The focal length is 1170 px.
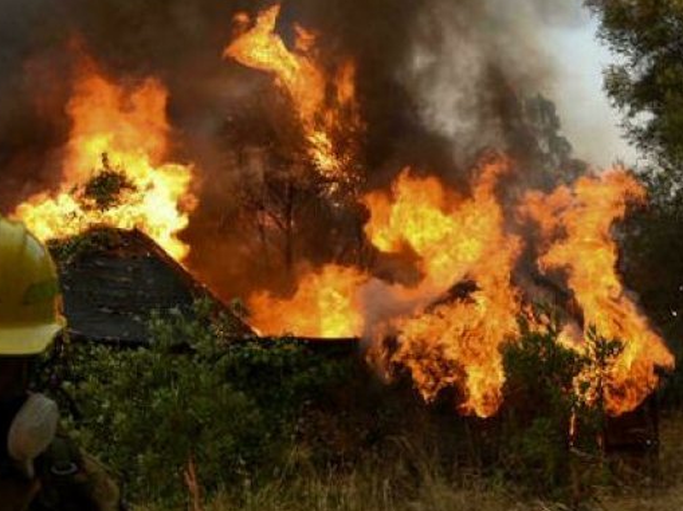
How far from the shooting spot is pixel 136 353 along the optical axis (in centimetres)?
951

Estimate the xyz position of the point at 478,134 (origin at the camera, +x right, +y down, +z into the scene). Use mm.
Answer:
(2119, -1868, 18325)

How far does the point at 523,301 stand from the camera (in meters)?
12.6

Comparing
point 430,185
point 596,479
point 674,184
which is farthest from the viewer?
point 674,184

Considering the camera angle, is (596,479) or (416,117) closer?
(596,479)

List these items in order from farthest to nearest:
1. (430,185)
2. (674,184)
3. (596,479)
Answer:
1. (674,184)
2. (430,185)
3. (596,479)

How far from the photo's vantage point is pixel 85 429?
9.69m

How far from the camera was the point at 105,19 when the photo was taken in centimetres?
1933

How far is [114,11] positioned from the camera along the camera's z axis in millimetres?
19434

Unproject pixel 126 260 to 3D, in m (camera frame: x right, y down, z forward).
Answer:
(-2.55, 0.06, 13.78)

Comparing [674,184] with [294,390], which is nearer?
[294,390]

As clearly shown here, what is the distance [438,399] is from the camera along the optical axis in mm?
12417

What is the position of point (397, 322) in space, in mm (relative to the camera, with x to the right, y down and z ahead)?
(616, 736, 12790)

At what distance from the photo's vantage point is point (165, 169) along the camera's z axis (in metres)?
17.5

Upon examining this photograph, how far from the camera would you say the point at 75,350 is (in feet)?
36.4

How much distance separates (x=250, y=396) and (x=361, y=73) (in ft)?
29.7

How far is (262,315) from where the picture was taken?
15.9 meters

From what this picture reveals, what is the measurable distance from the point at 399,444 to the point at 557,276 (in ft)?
8.76

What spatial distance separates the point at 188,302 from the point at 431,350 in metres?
3.02

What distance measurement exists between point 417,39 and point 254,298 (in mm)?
5440

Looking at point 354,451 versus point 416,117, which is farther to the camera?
point 416,117

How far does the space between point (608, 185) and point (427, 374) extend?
3.43 meters

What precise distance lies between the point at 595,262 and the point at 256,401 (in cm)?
434
